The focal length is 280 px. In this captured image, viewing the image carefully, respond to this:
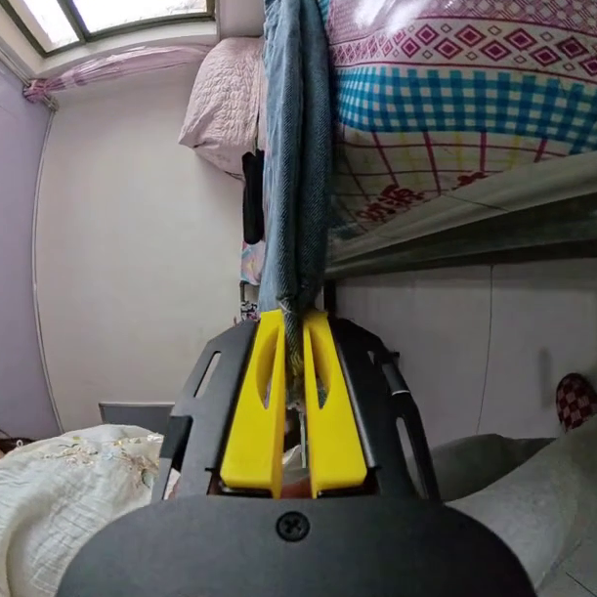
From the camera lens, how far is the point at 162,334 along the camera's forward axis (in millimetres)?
2257

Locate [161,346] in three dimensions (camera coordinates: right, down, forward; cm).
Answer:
(-122.0, 40.7, 226.0)

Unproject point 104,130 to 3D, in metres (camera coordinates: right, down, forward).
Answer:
(-1.797, -1.599, 1.948)

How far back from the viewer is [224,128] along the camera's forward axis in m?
1.75

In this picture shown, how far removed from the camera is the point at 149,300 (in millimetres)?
2207

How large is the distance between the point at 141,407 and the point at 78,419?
0.78m

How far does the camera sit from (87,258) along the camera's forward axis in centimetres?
203.4

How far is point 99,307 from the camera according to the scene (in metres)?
2.09

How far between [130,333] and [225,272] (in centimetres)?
102.0

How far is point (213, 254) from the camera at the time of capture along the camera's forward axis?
91.44 inches

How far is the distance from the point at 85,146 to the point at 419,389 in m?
3.25

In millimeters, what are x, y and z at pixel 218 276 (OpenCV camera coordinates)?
(-697, -202, 2348)

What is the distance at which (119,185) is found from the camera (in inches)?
80.76

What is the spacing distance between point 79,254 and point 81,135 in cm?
117.6

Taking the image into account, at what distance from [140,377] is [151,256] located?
1.10 meters

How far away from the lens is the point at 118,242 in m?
2.10

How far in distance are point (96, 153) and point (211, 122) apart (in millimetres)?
1235

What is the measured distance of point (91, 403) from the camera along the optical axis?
6.919 ft
